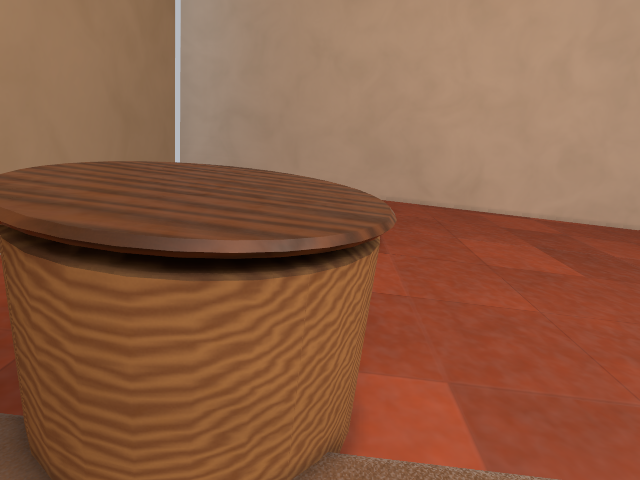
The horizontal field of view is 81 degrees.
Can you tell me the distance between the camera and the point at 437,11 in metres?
2.980

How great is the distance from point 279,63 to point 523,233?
2346 mm

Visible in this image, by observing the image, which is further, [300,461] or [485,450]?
[485,450]

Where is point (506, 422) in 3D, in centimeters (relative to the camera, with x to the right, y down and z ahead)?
(40.9, 40.0, 82.2)

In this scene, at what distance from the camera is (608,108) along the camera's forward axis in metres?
3.139

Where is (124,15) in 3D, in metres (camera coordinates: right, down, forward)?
(-1.013, -1.164, 1.942)

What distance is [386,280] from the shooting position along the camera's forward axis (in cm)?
154.3

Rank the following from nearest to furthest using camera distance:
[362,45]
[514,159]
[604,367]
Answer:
1. [604,367]
2. [362,45]
3. [514,159]

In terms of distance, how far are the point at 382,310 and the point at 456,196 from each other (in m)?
2.435

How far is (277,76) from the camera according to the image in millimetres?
3158

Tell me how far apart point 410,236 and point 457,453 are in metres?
1.635

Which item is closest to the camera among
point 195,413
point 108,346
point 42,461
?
point 108,346

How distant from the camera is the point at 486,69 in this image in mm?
3087

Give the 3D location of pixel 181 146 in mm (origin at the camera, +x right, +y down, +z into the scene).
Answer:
(-1238, -836, 3351)

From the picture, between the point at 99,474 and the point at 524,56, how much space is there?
3.690m

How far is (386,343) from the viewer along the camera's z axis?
1077 mm

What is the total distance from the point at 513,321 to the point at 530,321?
0.070 m

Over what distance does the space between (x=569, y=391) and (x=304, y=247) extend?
93.0 cm

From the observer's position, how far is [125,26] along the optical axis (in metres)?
1.963

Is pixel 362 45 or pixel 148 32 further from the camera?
pixel 362 45

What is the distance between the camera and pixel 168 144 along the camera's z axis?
104.24 inches

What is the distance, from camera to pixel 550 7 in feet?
9.664

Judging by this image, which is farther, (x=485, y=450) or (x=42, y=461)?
(x=485, y=450)
